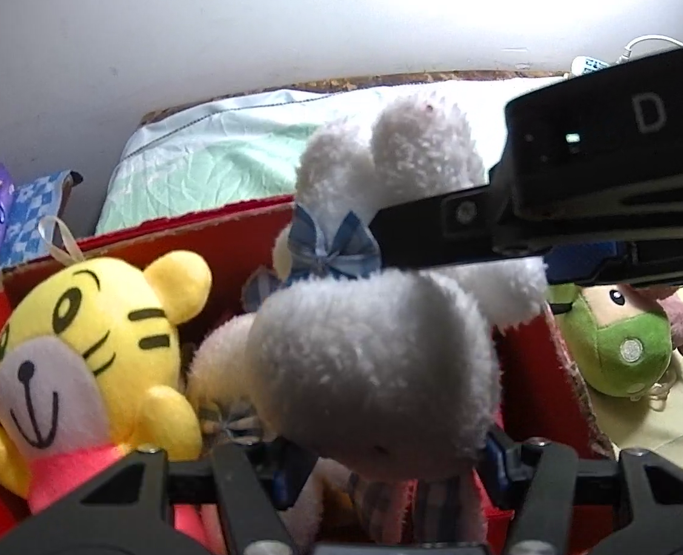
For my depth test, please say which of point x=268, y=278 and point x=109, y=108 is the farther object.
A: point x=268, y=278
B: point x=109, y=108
B
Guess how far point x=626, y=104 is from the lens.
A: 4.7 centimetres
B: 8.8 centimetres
A
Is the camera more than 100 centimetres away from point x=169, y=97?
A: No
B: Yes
A
